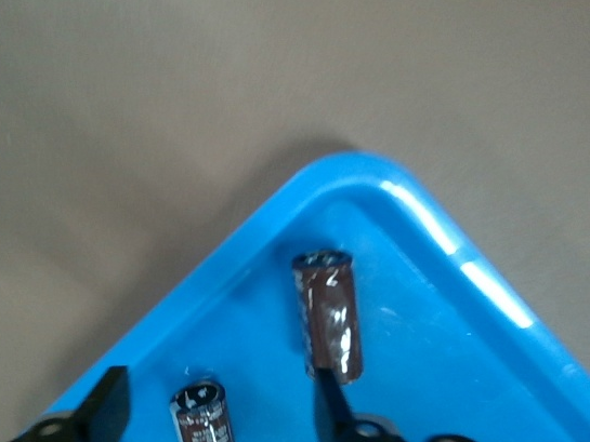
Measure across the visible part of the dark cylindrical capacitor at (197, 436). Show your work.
True span ≈ 2.7 cm
Edges: (179, 441), (231, 427)
Apparent span = √((231 - 179)² + (441 - 427)²) = 54 px
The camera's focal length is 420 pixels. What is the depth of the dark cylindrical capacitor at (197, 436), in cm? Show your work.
Depth = focal length × true span / apparent span = 420 × 2.7 / 54 = 21.0 cm
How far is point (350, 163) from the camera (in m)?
0.17
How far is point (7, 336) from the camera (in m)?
0.24
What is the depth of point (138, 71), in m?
0.20
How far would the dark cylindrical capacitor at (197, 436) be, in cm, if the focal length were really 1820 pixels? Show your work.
Depth = focal length × true span / apparent span = 1820 × 2.7 / 54 = 91.0 cm
